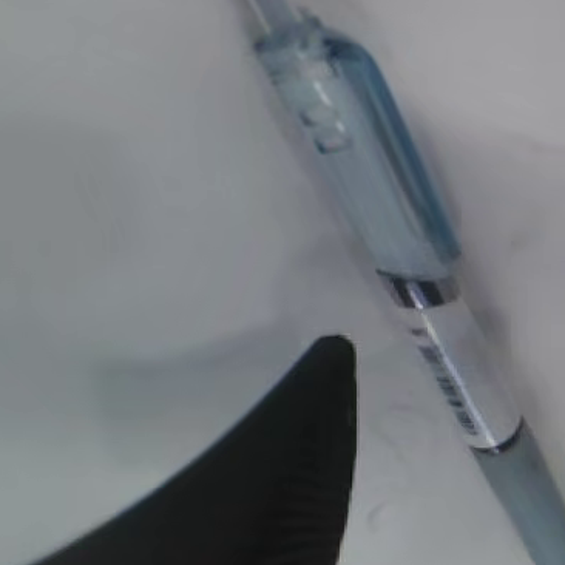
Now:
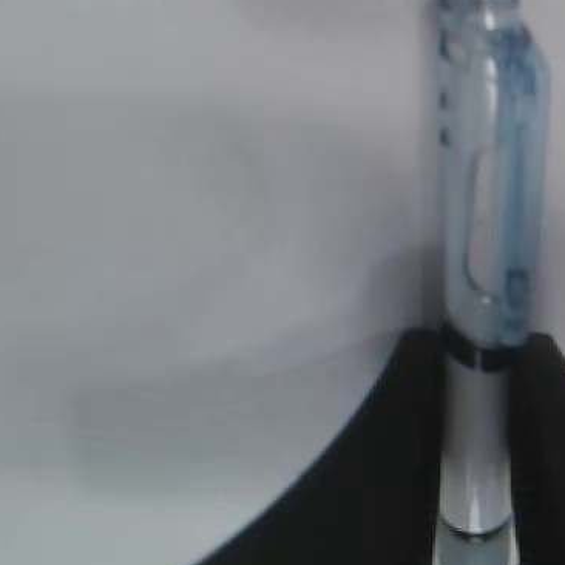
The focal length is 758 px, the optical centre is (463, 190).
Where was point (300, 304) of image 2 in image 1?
[256, 297]
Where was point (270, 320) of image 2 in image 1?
[229, 310]
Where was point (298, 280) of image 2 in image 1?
[257, 275]
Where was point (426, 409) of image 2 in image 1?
on the gripper
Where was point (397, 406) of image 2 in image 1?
on the gripper
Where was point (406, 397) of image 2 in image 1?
on the gripper
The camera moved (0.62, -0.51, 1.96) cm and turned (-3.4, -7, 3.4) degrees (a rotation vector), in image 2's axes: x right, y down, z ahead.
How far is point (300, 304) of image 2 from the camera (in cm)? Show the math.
Same point in image 1: (256, 297)
Lens distortion: small
With the camera's turn undone = (256, 297) rotated by (3.4, 7, -3.4) degrees = (359, 258)
Parallax in x = 359 - 300 = 59 px
Pixels from centre = 359 - 463 = -104 px
Depth = (focal length · move right - pixels from centre · move ahead) / parallax = (758 · 0.62 - (-104) · 1.96) / 59 = (469.96 - (-203.84)) / 59 = 673.8 / 59 = 11.4 cm
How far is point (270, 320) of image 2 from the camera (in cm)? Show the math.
Same point in image 1: (229, 310)
Lens distortion: small
With the camera's turn undone = (229, 310) rotated by (3.4, 7, -3.4) degrees = (334, 272)
Parallax in x = 334 - 270 = 64 px
Pixels from centre = 334 - 463 = -129 px
Depth = (focal length · move right - pixels from centre · move ahead) / parallax = (758 · 0.62 - (-129) · 1.96) / 64 = (469.96 - (-252.84)) / 64 = 722.8 / 64 = 11.3 cm
